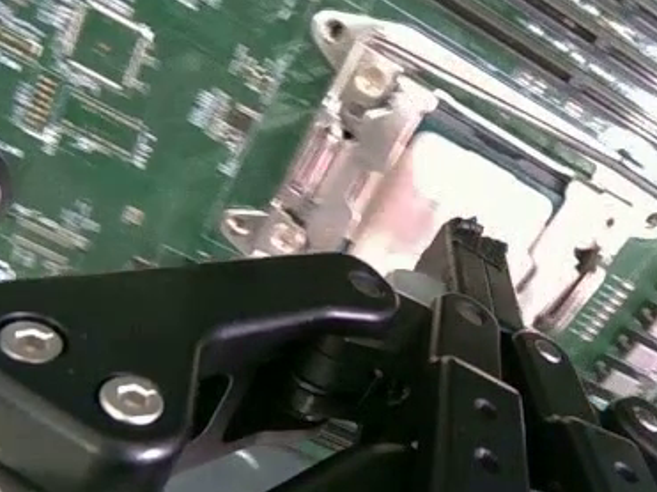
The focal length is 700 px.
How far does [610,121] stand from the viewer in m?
0.17

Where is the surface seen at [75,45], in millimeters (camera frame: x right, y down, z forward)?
(-59, -47, 177)

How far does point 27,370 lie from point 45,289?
0.046 ft

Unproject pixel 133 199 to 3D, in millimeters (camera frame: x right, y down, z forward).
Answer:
(-50, -12, 191)

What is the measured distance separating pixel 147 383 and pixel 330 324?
3.4 centimetres

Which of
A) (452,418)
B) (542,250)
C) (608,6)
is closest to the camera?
(452,418)

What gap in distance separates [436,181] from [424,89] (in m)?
0.02

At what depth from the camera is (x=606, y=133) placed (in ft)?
0.55

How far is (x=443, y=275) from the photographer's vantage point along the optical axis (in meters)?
0.15

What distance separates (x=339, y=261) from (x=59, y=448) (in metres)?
0.06

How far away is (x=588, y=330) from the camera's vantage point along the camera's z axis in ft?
0.63

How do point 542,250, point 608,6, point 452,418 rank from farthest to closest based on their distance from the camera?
point 542,250 → point 608,6 → point 452,418

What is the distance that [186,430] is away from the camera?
0.07 meters

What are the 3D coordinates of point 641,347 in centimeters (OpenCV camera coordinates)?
(8.7, 2.8, 18.6)

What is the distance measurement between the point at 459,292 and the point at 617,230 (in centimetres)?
6.3

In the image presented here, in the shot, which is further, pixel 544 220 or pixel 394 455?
pixel 544 220

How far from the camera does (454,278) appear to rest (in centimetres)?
14.3

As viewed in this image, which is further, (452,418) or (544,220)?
(544,220)

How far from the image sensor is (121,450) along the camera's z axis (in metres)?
0.07

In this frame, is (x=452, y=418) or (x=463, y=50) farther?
(x=463, y=50)

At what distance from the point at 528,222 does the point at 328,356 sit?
86 millimetres

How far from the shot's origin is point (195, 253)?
0.20 metres

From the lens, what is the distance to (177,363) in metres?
0.08
